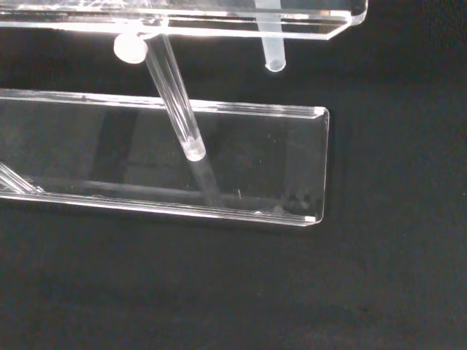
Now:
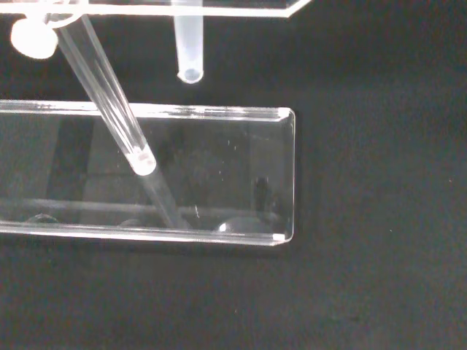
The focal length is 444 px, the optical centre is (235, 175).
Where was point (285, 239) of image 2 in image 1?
[316, 221]
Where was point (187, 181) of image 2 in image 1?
[231, 168]
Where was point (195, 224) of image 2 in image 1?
[237, 205]
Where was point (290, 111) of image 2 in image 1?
[324, 109]
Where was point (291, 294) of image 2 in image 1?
[318, 269]
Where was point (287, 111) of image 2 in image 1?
[322, 110]
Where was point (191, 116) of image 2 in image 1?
[236, 111]
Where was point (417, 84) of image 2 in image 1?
[443, 89]
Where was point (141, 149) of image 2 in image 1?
[195, 138]
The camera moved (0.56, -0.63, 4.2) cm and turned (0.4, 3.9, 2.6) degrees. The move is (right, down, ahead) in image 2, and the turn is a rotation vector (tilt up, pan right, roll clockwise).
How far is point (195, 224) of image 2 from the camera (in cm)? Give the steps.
Match in image 1: (237, 205)
Lens distortion: small
Without the rotation = (237, 205) rotated by (-0.4, -3.9, -2.6) degrees = (208, 209)
Shift in y = 209 − 224 = -15 px
Pixels from centre = 209 − 175 = 34 px
Depth = (focal length × move down − pixels from centre × move ahead) / shift = (444 × (-0.63) − 34 × 4.2) / (-15) = (-279.72 − 142.8) / (-15) = -422.52 / (-15) = 28.2 cm
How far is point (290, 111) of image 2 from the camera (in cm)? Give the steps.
Match in image 1: (324, 109)
Lens distortion: small
Without the rotation = (324, 109) rotated by (-0.4, -3.9, -2.6) degrees = (290, 110)
Shift in y = 110 − 111 = -1 px, too small to triangulate
Depth by eye ≈ 31.3 cm
